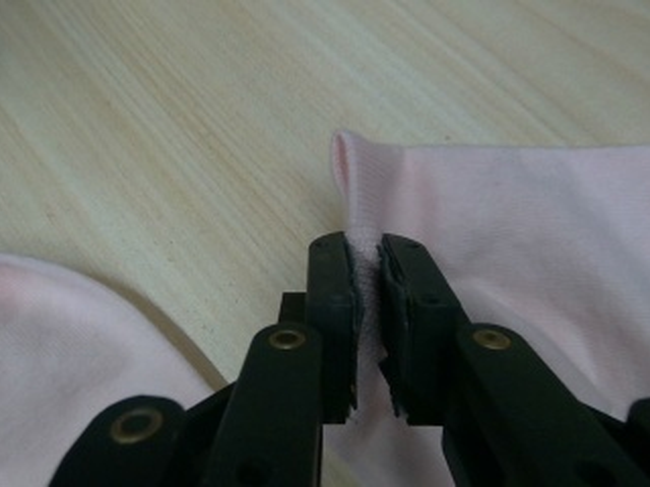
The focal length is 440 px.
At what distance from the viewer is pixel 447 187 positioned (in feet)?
0.33

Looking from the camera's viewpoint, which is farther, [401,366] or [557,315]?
[557,315]

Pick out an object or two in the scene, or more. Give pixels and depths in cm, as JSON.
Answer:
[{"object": "hem", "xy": [364, 252], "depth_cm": 9.5}]

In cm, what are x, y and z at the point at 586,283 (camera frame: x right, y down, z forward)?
(6.4, 1.0, 10.8)

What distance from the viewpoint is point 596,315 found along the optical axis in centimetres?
10.8

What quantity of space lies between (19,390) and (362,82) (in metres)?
0.13

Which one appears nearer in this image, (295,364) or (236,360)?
(295,364)

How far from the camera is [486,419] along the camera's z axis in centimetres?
5.8

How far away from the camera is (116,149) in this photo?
134mm

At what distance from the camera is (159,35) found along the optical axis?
142 mm

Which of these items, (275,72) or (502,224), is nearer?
(502,224)

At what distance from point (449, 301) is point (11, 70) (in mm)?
157

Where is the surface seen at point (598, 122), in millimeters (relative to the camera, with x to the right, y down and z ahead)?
(77, -34, 123)

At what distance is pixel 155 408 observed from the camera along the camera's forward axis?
5.9 centimetres

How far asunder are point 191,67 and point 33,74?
0.05 m

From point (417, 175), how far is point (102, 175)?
93 mm

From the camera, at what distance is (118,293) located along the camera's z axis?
123 millimetres

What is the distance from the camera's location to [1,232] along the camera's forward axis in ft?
0.43
